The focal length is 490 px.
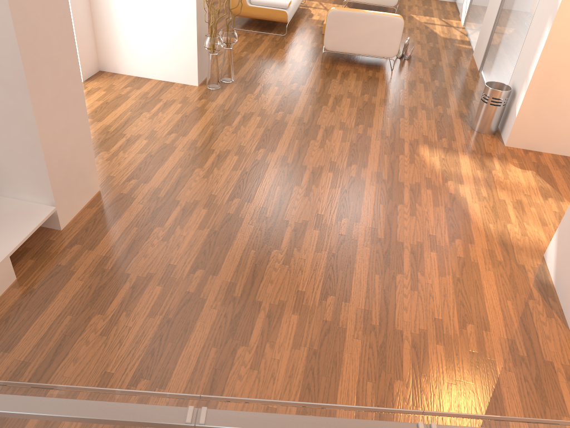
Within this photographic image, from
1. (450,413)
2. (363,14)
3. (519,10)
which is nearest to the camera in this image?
(450,413)

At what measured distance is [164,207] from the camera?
348 cm

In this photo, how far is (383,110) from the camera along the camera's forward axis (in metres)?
5.16

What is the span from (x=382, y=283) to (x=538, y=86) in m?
2.61

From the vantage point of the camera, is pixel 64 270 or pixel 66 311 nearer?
pixel 66 311

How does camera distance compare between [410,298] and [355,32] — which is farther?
[355,32]

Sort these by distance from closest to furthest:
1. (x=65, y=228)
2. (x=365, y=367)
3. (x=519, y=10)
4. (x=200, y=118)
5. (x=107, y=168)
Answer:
(x=365, y=367) → (x=65, y=228) → (x=107, y=168) → (x=200, y=118) → (x=519, y=10)

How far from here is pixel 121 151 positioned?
4.05 meters

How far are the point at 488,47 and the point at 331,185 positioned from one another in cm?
370

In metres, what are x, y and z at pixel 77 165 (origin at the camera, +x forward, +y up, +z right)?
(3.22, 0.31, -1.36)

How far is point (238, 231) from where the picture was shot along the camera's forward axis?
3.32 m

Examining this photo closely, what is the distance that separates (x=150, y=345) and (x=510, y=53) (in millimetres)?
4693

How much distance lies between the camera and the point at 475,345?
2690mm

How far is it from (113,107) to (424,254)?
319 centimetres

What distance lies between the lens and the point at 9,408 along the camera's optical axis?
1393 mm

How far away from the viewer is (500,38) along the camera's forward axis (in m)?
5.70

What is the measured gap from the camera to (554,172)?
4.37 m

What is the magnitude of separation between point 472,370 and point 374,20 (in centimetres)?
446

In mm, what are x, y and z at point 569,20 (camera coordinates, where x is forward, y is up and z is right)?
(4012, 1567, 2309)

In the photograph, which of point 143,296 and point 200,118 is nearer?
point 143,296

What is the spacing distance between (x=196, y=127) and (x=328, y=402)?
2.91 meters

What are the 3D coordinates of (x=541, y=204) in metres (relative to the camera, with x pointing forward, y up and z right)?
(3.91, 0.07, 2.03)

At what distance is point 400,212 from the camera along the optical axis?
3.66 meters
